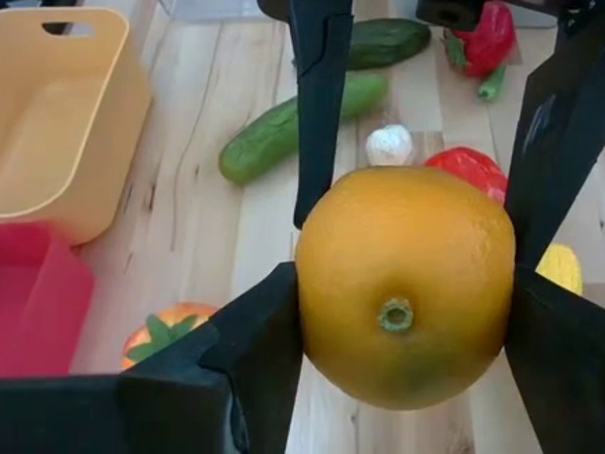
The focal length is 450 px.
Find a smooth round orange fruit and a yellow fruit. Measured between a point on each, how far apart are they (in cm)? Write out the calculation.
Smooth round orange fruit: pixel (404, 251), depth ~ 8.4 cm
Yellow fruit: pixel (558, 267), depth ~ 30.8 cm
Gap in the image plane ~ 13.1 cm
Depth gap = 30.8 - 8.4 = 22.4 cm
Straight-line distance = sqrt(gap in the image plane**2 + depth gap**2) = sqrt(13.1**2 + 22.4**2) = 25.9 cm
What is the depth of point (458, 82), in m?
0.437
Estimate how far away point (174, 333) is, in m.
0.269
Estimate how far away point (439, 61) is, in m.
0.450
